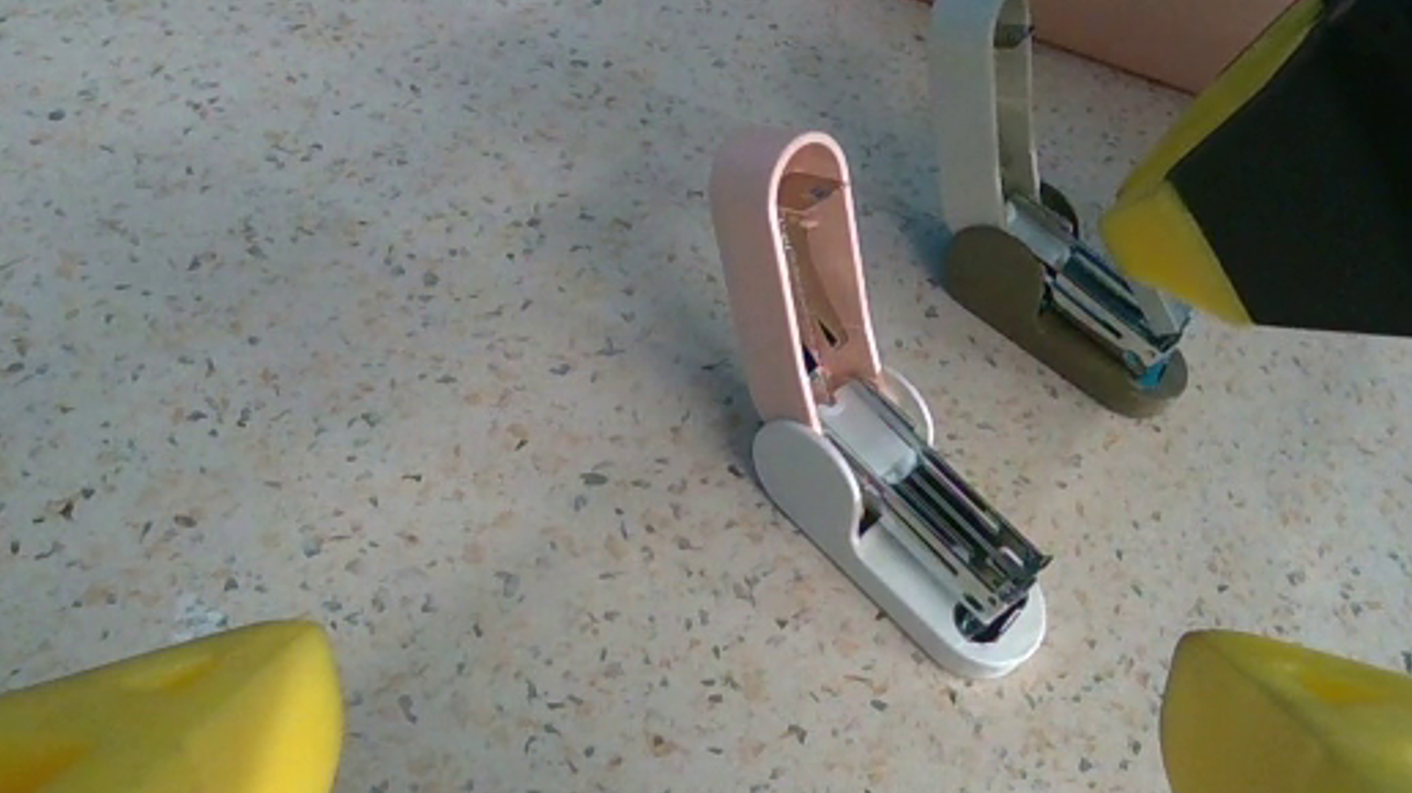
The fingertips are 97 millimetres off the work surface.
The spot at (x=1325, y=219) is 80 millimetres above the work surface.
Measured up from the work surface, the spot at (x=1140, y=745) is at 0 millimetres.
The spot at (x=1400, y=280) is 78 millimetres above the work surface.
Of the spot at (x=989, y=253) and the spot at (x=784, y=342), the spot at (x=784, y=342) is higher.
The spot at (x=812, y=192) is 59 millimetres above the work surface.
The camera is 188 millimetres above the work surface.
